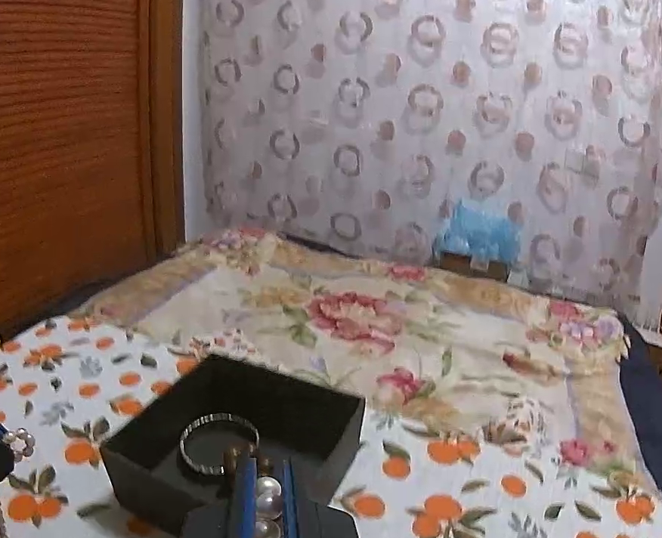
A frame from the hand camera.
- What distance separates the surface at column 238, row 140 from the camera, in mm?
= 2251
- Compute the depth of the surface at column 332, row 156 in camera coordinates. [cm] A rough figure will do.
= 215
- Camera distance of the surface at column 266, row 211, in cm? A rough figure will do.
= 234
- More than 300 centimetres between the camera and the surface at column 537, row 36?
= no
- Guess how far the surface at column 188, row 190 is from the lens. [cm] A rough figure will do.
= 240
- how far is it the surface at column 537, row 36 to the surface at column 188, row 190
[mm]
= 1890
